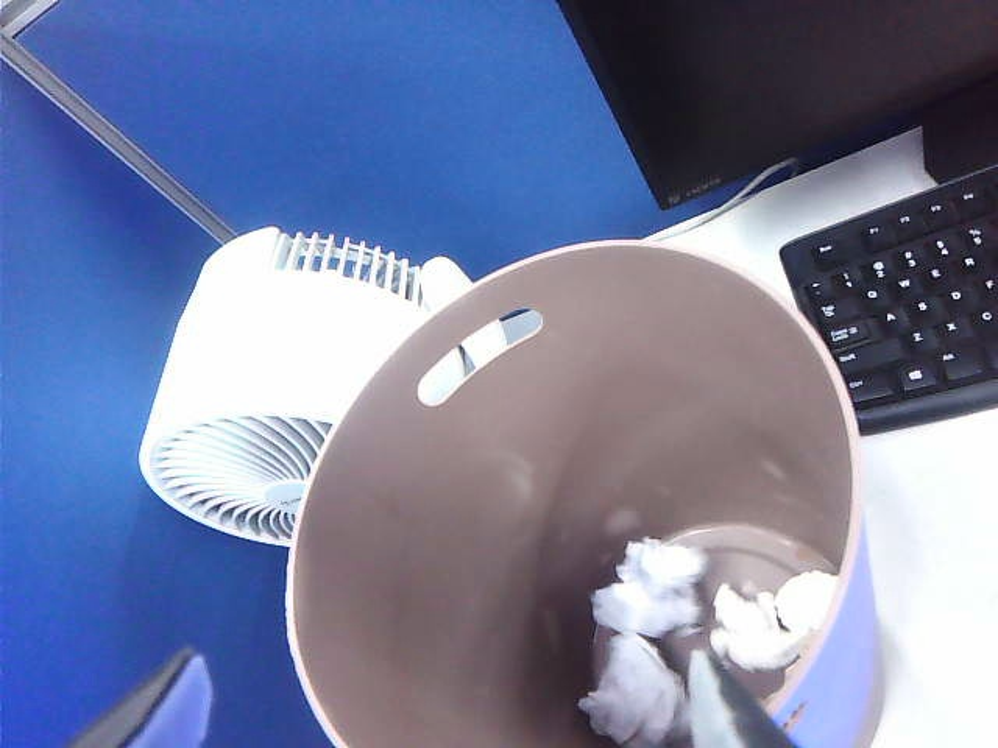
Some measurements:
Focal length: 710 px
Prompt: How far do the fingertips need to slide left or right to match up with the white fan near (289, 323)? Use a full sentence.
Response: The side offset from the fingertips to the white fan works out to 12.3 cm left.

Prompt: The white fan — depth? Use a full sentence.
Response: The white fan lies at roughly 41.0 cm from the camera.

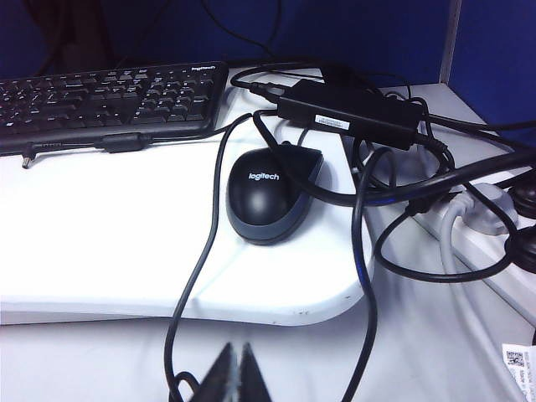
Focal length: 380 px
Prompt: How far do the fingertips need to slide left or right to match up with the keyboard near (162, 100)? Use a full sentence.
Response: The side offset from the fingertips to the keyboard works out to 11.3 cm left.

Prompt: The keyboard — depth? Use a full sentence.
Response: The keyboard lies at roughly 40.1 cm from the camera.

